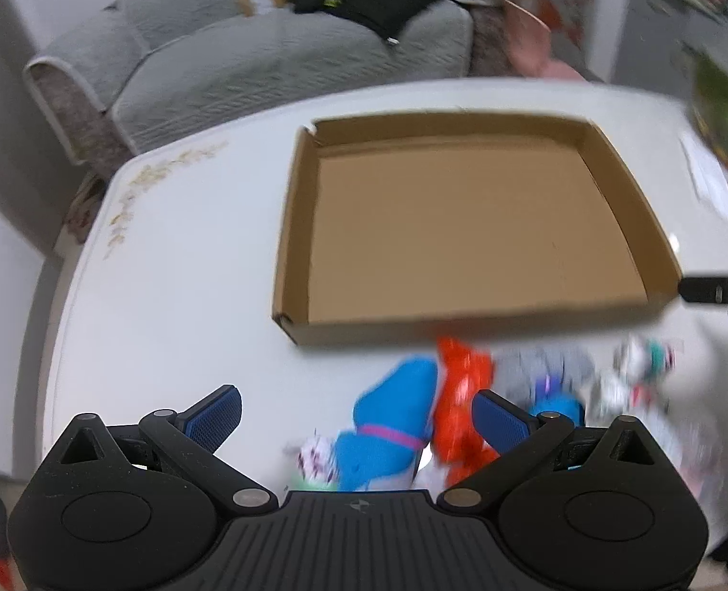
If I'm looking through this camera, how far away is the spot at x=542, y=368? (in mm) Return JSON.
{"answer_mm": 195}
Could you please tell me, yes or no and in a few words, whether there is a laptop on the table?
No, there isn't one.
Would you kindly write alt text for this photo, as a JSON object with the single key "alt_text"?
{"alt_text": "A black gripper over a white table with an empty cardboard tray and a pile of colourful items, with a grey sofa behind."}
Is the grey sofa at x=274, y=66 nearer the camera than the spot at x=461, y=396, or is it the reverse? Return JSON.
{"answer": "spot at x=461, y=396"}
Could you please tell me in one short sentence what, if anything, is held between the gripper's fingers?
The gripper's fingers are open and do not appear to be holding anything.
